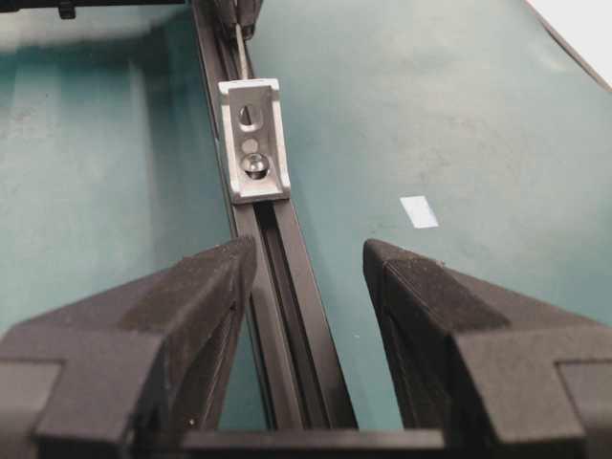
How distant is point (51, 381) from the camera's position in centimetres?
8.9

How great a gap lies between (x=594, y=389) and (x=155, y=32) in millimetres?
305

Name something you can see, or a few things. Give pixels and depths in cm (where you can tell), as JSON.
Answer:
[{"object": "wire", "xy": [241, 42]}, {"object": "fitting", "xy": [253, 143], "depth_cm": 20.3}]

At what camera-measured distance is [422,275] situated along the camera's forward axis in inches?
4.86

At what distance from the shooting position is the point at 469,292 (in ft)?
0.366

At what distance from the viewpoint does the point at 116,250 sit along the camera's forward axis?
222mm

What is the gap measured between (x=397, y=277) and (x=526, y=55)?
26.6 centimetres

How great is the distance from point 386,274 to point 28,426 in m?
0.078

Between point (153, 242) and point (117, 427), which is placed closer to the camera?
point (117, 427)

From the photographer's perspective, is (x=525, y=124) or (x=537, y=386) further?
(x=525, y=124)

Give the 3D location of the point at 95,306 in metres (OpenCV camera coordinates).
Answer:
(-0.036, 0.015, 0.109)

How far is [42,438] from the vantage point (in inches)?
3.33

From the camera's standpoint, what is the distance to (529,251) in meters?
0.237

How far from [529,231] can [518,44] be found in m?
0.156

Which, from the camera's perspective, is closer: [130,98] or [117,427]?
[117,427]

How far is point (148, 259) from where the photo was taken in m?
0.220

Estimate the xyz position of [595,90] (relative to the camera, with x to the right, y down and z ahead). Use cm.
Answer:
(16.0, -7.2, 32.3)

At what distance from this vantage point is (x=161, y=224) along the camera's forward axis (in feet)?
0.763
